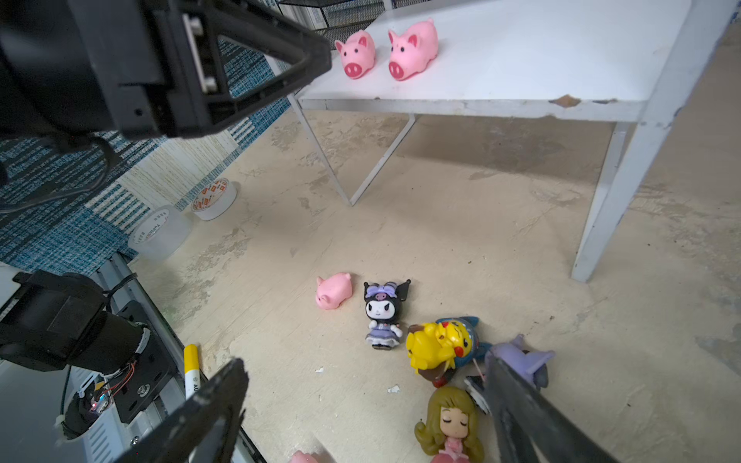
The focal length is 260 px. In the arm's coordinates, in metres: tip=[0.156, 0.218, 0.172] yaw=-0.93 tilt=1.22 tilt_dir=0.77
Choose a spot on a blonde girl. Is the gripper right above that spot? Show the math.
Blonde girl: pixel (449, 425)
Spot straight below the gripper: (426, 426)
Error right in the image: about 0.017 m
Error up in the image: about -0.001 m
Image right, in the arm's axes = (cos(yaw), sin(yaw)) = (cos(-0.93), sin(-0.93)) = (0.598, -0.802)
Image up, in the arm's axes = (-sin(yaw), cos(yaw)) = (0.802, 0.598)
Move = error right * image right + error up * image up = 0.017 * (0.598, -0.802) + (-0.001) * (0.802, 0.598) = (0.009, -0.014) m
Goal = tip + move = (0.156, 0.218) + (0.009, -0.014) = (0.165, 0.204) m
Length of the move = sqrt(0.009^2 + (-0.014)^2) = 0.017 m
Lined up (within 0.02 m)? 0.017 < 0.02, so yes
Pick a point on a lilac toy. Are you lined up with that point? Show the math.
Lilac toy: pixel (521, 355)
Spot straight below the gripper: (426, 426)
Error right in the image: about 0.076 m
Error up in the image: about 0.035 m
Image right, in the arm's axes = (cos(yaw), sin(yaw)) = (cos(-0.93), sin(-0.93)) = (0.598, -0.802)
Image up, in the arm's axes = (-sin(yaw), cos(yaw)) = (0.802, 0.598)
Move = error right * image right + error up * image up = 0.076 * (0.598, -0.802) + 0.035 * (0.802, 0.598) = (0.074, -0.040) m
Goal = tip + move = (0.156, 0.218) + (0.074, -0.040) = (0.230, 0.178) m
Length of the move = sqrt(0.074^2 + (-0.040)^2) = 0.084 m
Lined up (within 0.02 m)? 0.084 >= 0.02, so no
